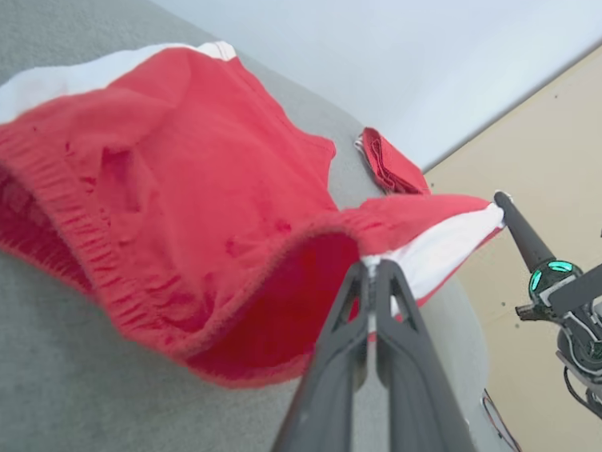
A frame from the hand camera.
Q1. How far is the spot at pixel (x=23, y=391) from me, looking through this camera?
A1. 14.4 cm.

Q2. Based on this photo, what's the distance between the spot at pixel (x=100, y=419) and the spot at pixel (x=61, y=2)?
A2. 26.6 cm.

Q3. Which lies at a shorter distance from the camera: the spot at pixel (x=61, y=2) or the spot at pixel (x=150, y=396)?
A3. The spot at pixel (x=150, y=396).

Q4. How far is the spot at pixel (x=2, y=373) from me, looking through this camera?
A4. 14.3 cm.

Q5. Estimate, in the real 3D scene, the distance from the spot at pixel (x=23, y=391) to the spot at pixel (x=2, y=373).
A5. 0.9 cm.

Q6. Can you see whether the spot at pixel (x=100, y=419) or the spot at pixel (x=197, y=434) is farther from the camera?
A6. The spot at pixel (x=197, y=434).

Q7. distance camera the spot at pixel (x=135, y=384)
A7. 17.5 cm.

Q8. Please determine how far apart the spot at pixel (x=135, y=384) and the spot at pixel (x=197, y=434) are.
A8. 3.8 cm.

